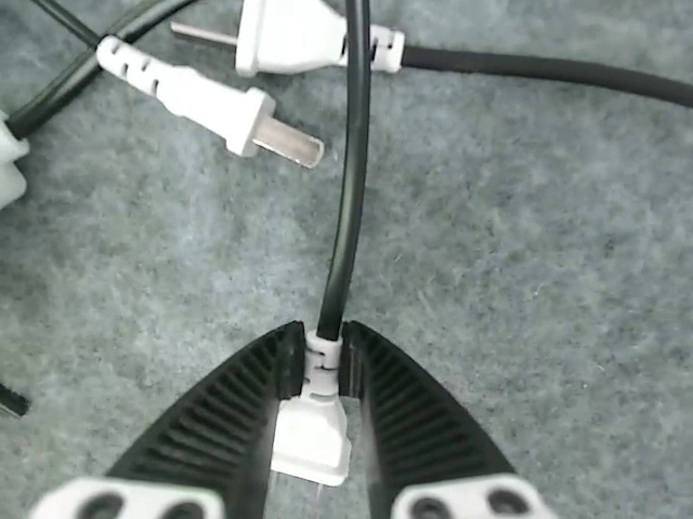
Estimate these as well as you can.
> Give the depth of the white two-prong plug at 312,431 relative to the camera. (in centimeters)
The depth is 12.8 cm.
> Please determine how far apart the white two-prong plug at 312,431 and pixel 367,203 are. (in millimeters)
I get 63 mm.
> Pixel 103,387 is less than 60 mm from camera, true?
No
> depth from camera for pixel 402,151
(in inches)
Roughly 5.2 in from the viewpoint.
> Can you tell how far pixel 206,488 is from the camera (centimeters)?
Looks like 7.7 cm.
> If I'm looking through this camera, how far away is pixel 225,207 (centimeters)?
Somewhere near 13.7 cm.
